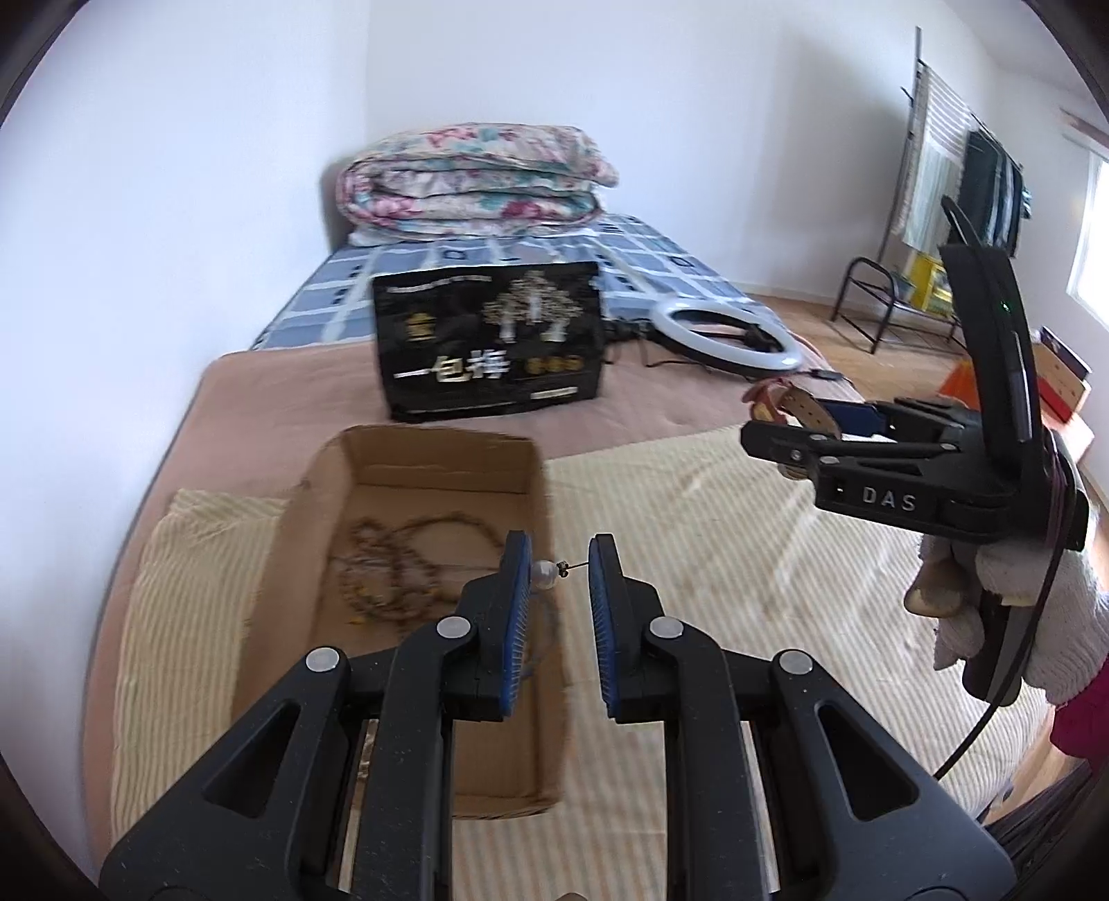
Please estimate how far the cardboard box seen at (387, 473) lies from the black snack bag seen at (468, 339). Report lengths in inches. around 6.1 inches
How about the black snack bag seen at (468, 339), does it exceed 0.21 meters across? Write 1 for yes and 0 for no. 0
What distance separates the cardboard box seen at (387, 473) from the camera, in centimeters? around 33.8 centimeters
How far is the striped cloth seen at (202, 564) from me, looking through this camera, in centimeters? around 25.3 centimeters
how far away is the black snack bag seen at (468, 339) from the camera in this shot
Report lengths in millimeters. around 408 millimeters
